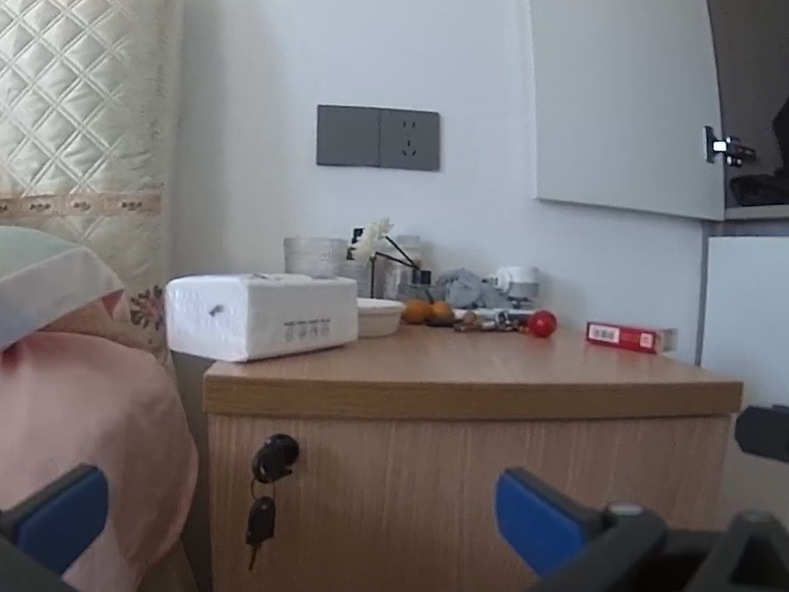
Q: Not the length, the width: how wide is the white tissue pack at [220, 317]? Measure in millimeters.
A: 58mm or so.
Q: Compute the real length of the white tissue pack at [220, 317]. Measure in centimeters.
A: I make the white tissue pack at [220, 317] about 15.5cm.
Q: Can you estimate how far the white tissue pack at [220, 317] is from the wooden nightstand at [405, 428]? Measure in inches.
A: Roughly 5.8in in a straight line.
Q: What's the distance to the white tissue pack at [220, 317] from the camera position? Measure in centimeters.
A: The camera is 41.6cm from the white tissue pack at [220, 317].
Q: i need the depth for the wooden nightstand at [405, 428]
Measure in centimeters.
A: Looks like 37.6cm.
